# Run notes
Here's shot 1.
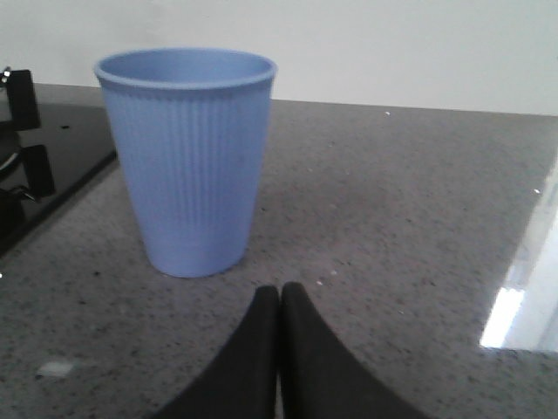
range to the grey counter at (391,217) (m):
0.301
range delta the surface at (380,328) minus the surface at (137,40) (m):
-0.319
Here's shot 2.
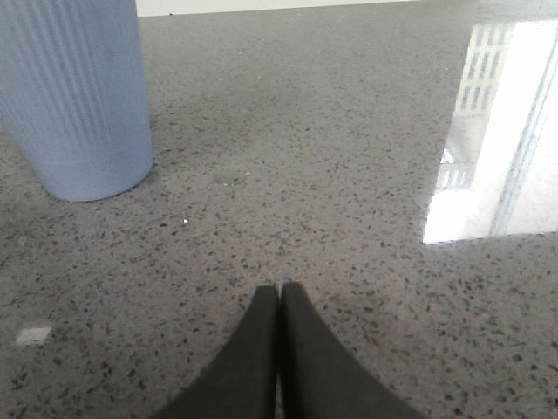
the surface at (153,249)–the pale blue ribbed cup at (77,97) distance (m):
0.071
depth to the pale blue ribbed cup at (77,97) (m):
0.181
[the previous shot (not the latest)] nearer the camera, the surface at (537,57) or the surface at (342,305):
surface at (342,305)
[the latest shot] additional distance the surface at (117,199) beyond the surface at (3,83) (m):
0.048
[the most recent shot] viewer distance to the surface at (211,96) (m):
0.316
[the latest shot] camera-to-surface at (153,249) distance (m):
0.186
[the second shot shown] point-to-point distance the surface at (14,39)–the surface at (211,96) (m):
0.168
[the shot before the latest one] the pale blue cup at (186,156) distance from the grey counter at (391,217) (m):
0.166
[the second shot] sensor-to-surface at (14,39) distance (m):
0.155
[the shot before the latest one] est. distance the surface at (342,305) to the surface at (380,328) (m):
0.022
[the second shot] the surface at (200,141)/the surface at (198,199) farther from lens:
surface at (200,141)
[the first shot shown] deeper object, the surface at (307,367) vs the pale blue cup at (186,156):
pale blue cup at (186,156)
